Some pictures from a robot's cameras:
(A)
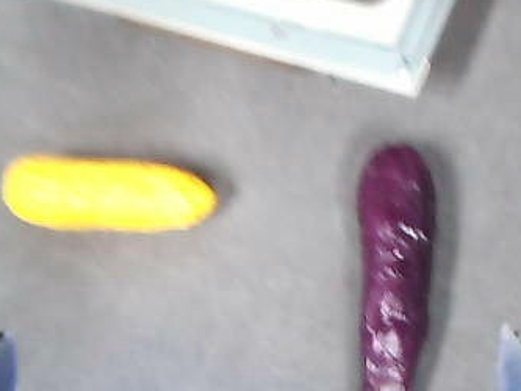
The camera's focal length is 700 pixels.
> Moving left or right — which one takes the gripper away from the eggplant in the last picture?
Left
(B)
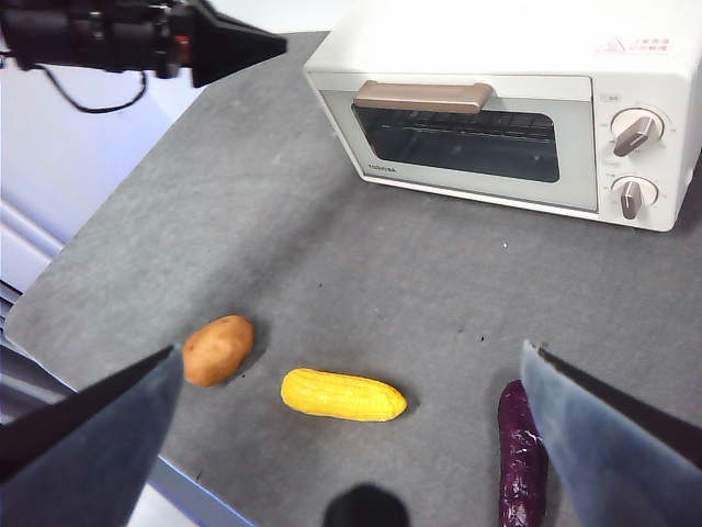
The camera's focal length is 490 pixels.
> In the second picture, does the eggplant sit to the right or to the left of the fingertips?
Right
